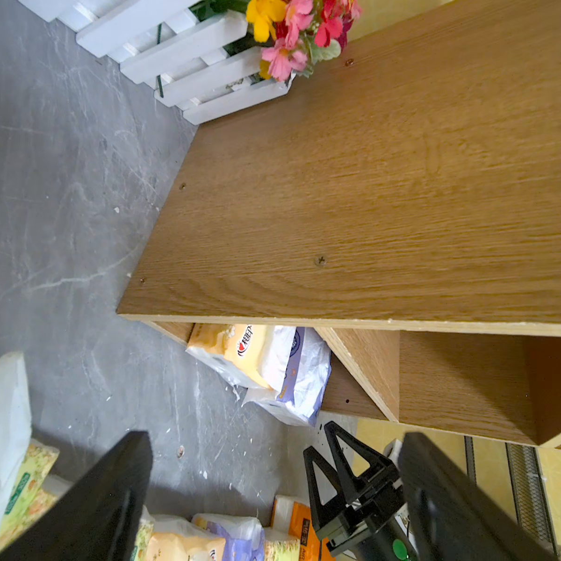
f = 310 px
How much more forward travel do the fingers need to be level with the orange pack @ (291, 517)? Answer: 18cm
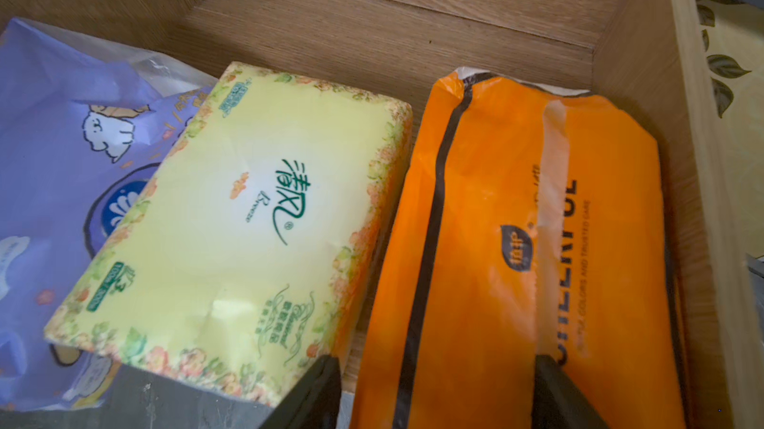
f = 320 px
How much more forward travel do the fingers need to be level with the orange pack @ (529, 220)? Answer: 3cm
